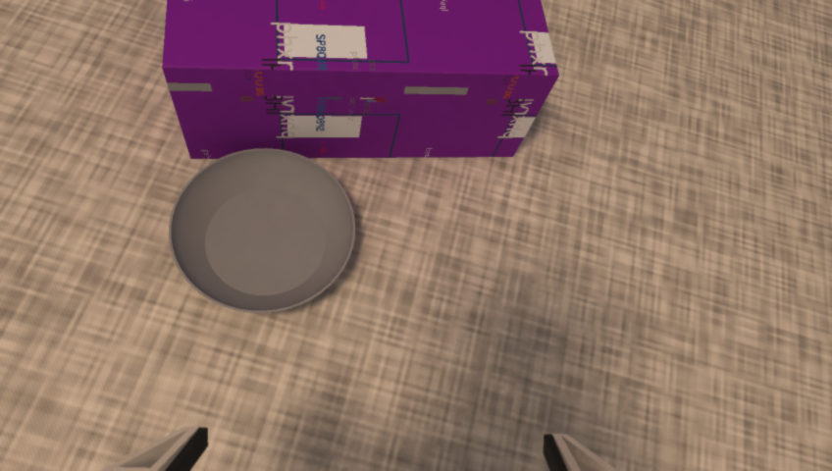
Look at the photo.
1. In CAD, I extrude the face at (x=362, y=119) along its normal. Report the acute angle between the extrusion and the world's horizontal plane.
~0 degrees.
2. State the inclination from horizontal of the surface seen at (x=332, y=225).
~43 degrees.
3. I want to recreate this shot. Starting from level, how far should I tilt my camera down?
~64 degrees.
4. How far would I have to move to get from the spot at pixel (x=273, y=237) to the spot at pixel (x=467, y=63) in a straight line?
~120 millimeters.
